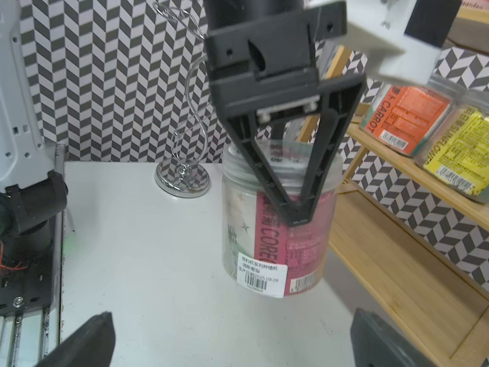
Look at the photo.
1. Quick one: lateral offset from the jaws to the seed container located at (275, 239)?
34 millimetres right
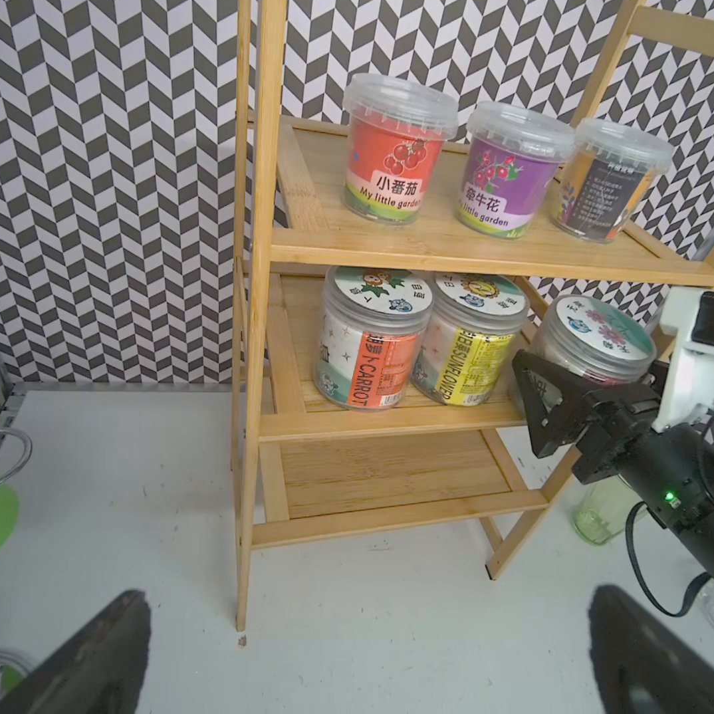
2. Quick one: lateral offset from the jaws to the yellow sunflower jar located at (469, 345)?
95 millimetres right
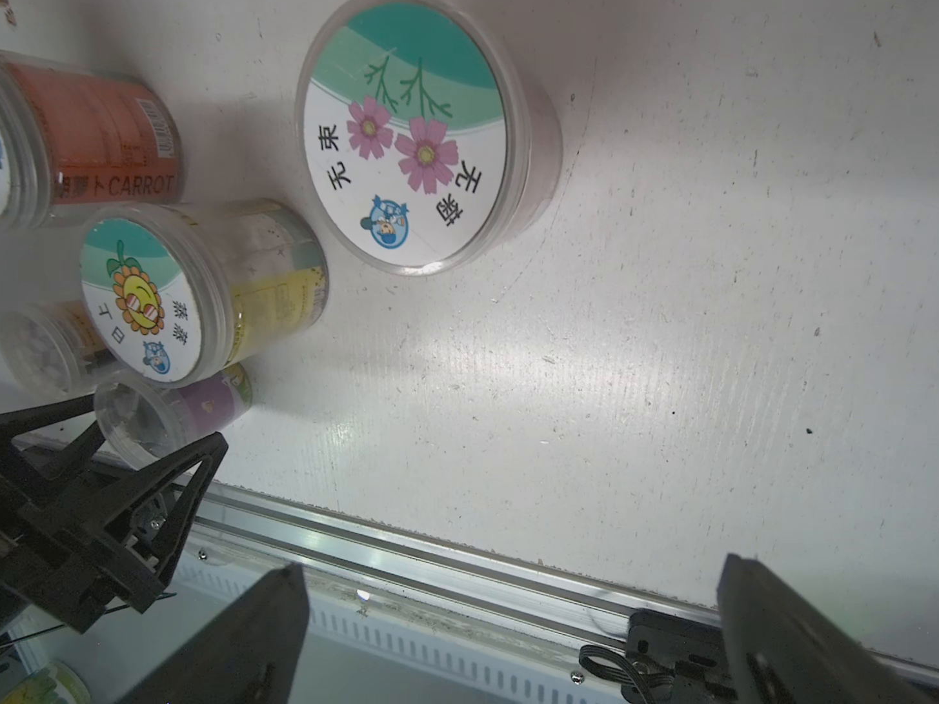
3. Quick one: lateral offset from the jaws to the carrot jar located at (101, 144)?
208 millimetres left
